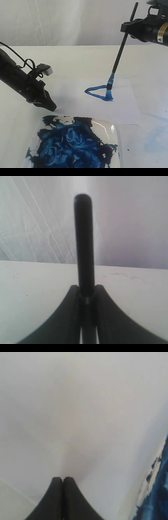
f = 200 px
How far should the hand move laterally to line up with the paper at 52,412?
left by 7 mm
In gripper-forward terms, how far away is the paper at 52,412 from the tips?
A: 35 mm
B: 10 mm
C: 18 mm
A: 35 mm
